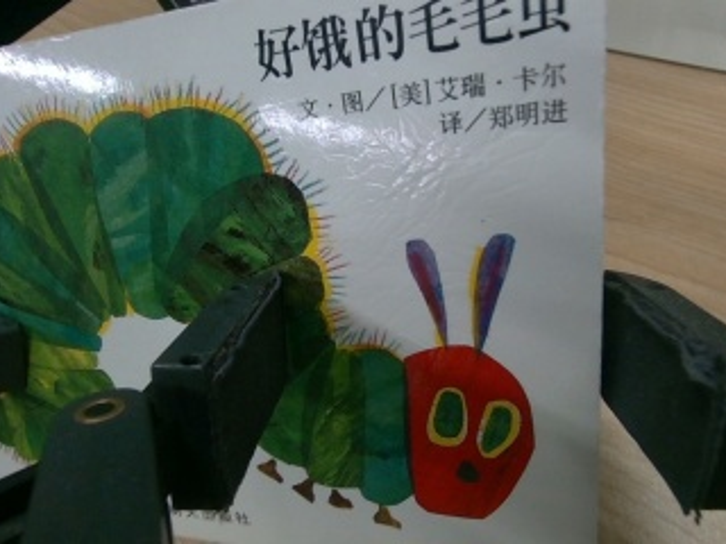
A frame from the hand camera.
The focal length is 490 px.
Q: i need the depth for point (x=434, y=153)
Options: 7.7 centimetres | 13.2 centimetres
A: 7.7 centimetres
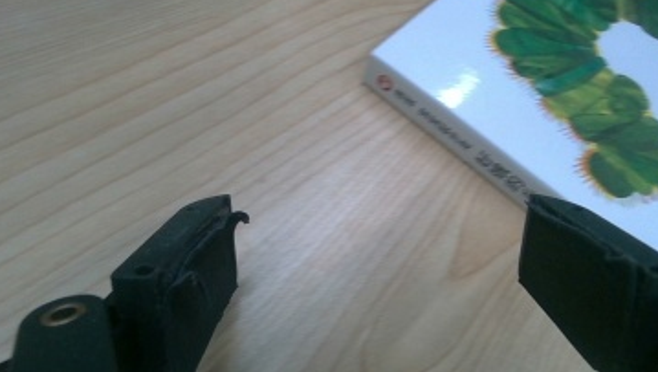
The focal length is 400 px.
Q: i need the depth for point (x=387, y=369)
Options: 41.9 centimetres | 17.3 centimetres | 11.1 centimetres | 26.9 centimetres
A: 11.1 centimetres
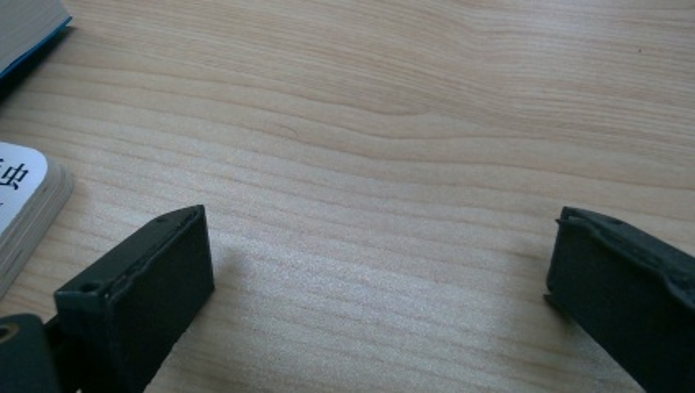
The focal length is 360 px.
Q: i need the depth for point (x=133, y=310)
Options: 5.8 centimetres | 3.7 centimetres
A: 5.8 centimetres
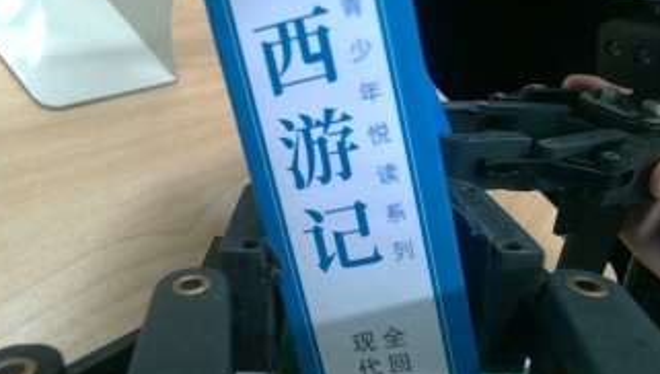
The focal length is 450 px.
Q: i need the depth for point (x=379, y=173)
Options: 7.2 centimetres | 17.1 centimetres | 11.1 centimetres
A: 7.2 centimetres
